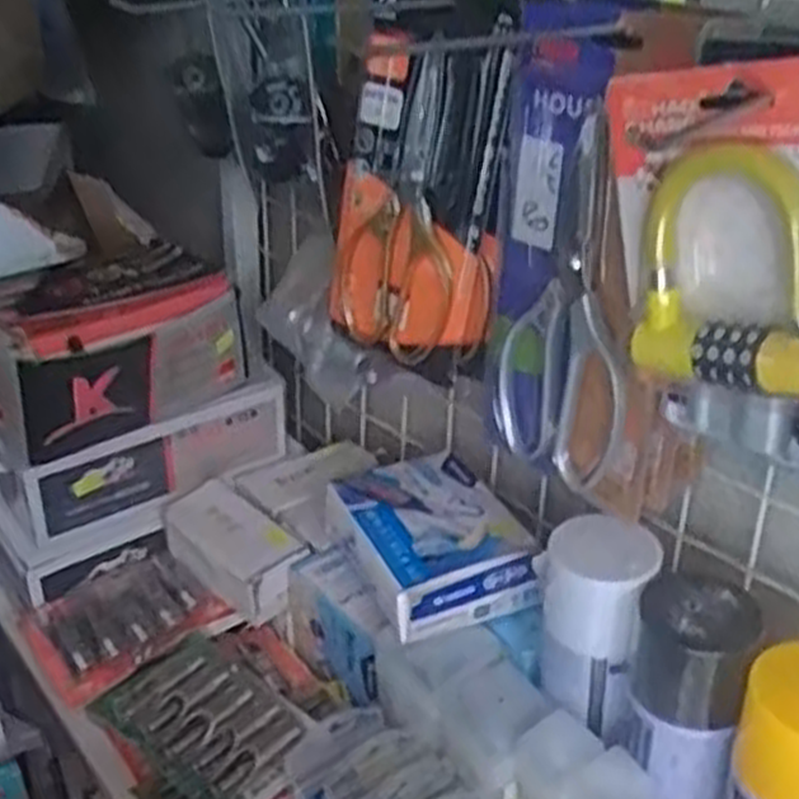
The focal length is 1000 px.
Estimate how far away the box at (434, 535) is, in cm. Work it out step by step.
Edges: (368, 580), (531, 533)
Actual size ≈ 11.5 cm
Apparent size = √((531 − 368)² + (580 − 533)²) = 170 px
Depth = focal length × actual size ÷ apparent size = 1000 × 11.5 ÷ 170 = 67.6 cm
